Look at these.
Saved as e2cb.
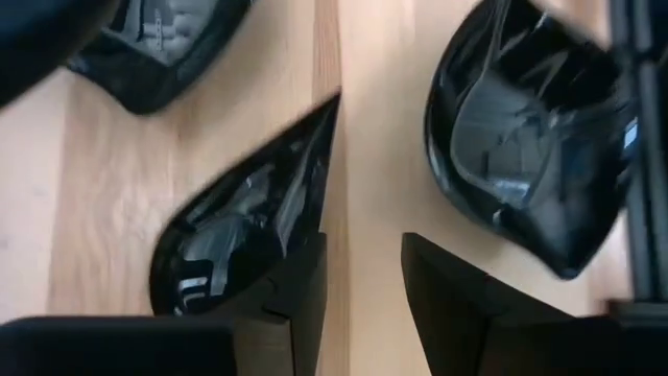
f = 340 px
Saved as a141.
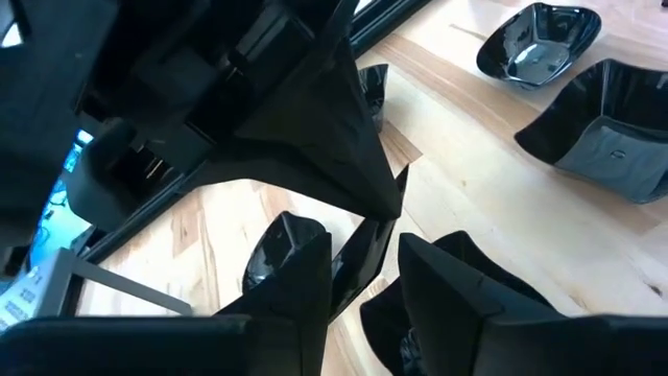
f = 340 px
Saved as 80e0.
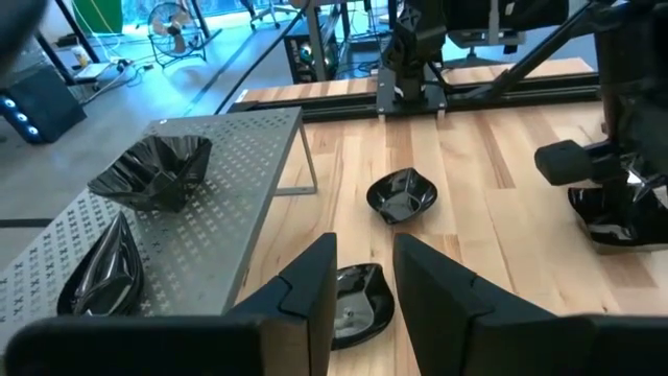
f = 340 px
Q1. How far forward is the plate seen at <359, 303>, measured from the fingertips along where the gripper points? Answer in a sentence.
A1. The remaining forward travel before the fingers are even with the plate seen at <359, 303> is 7.5 inches.

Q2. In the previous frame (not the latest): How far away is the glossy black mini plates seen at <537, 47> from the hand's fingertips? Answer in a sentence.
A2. The distance separating the glossy black mini plates seen at <537, 47> from the fingertips is 10.8 inches.

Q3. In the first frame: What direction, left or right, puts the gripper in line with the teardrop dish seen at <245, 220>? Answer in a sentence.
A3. Compared with the jaws, the teardrop dish seen at <245, 220> is off to the left.

